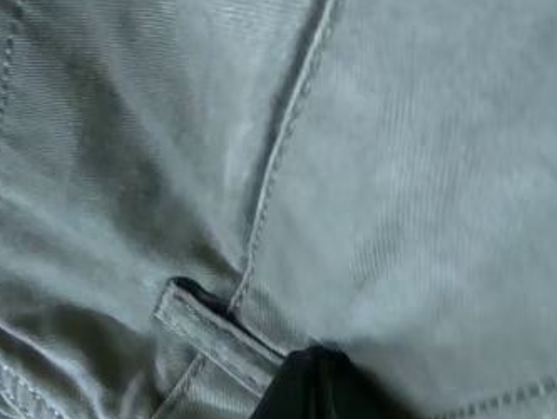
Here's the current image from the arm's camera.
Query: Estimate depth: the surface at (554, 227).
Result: Close to 72 mm.
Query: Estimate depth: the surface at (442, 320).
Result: Close to 85 mm.
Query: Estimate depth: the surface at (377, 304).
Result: Close to 92 mm.
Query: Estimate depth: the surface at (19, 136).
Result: Close to 136 mm.
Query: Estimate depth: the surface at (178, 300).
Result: Close to 125 mm.
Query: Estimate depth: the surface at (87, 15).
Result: Close to 120 mm.
